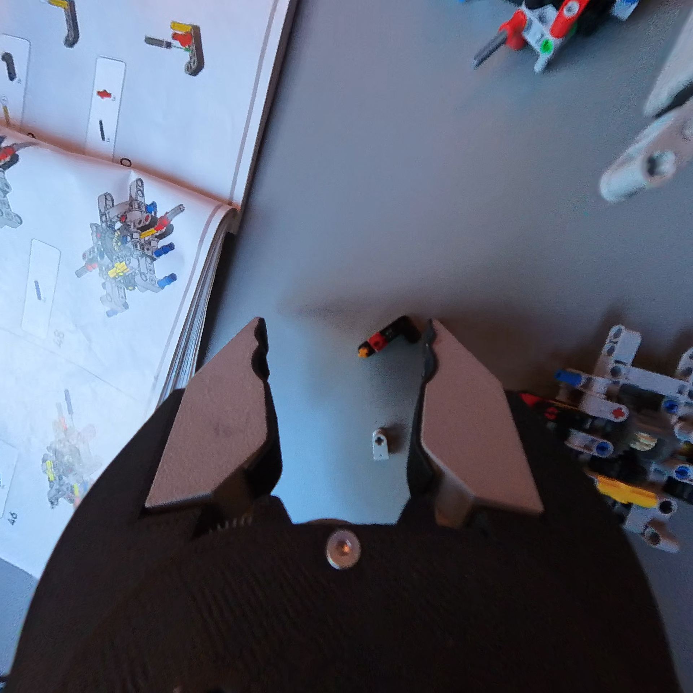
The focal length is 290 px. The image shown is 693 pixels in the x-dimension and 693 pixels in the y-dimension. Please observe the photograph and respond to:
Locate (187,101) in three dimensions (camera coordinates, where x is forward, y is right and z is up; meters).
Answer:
(0.153, -0.084, 0.129)

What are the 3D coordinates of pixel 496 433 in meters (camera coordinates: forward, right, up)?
(0.075, 0.039, -0.023)

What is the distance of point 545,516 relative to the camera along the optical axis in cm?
5.8

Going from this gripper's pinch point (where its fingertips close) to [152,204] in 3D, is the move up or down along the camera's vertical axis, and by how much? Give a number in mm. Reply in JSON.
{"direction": "up", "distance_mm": 58}

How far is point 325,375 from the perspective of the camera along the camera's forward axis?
0.530 ft

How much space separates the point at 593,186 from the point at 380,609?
18.4cm

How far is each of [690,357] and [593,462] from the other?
61 millimetres

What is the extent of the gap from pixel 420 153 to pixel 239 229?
103mm

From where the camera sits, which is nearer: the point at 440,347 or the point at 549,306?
the point at 440,347

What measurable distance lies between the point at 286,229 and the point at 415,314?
0.083 m

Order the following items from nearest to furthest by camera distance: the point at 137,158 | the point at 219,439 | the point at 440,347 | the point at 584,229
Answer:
the point at 219,439, the point at 440,347, the point at 584,229, the point at 137,158

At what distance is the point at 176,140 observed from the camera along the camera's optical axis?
0.156m

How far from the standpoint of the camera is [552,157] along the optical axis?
0.138 metres

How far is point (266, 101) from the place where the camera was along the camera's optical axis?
149 mm

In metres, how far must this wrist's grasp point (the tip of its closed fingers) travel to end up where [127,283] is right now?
0.119

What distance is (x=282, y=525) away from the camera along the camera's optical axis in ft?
0.176

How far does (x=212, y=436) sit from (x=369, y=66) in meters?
0.182

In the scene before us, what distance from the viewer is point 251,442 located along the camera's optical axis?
73mm

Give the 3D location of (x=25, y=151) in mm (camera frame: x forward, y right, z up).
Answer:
(146, -162, 98)

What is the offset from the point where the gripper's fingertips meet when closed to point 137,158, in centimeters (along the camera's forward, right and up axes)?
(0.7, -11.4, 8.8)

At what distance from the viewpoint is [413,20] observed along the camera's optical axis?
140mm

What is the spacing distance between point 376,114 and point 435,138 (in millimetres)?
32

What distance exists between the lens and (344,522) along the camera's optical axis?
167mm

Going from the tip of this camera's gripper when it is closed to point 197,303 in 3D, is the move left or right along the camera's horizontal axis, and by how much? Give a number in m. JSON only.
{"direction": "left", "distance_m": 0.078}

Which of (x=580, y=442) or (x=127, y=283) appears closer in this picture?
(x=580, y=442)

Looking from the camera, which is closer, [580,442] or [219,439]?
[219,439]

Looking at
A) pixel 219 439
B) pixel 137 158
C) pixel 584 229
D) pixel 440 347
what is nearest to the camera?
pixel 219 439
